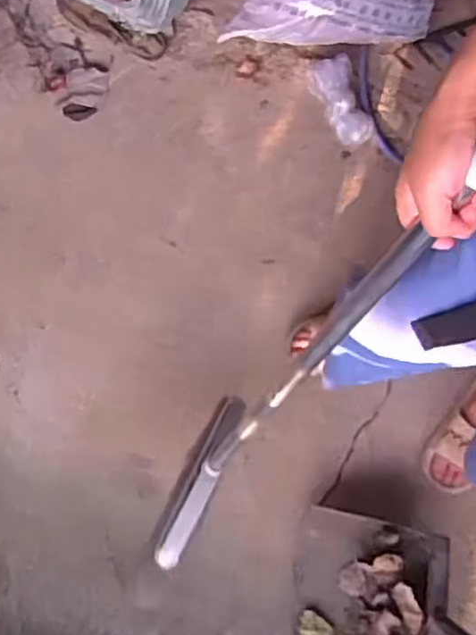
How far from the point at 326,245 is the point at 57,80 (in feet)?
2.258

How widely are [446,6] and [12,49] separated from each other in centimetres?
97.5

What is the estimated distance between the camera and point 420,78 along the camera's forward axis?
1.372 m

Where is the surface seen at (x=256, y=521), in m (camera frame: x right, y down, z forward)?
(0.037, 0.344, 1.285)

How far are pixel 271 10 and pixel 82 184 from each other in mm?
528

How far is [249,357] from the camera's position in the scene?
1320 millimetres

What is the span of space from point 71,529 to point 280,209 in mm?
706

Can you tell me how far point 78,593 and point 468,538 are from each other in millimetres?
684

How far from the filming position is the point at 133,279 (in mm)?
1363

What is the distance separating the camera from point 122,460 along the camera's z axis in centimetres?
130.8

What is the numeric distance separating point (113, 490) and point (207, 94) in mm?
816

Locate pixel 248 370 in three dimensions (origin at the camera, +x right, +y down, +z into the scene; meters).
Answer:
(0.023, 0.087, 1.312)

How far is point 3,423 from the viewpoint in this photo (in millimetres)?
1327

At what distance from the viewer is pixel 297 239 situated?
4.532 feet

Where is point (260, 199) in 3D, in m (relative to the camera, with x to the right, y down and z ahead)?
(0.048, -0.253, 1.395)

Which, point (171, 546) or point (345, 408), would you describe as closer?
point (171, 546)

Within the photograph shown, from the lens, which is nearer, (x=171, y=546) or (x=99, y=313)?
(x=171, y=546)

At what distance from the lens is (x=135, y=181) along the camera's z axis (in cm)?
141.3

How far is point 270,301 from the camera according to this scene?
1.357 metres

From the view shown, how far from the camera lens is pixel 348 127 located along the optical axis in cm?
136.3
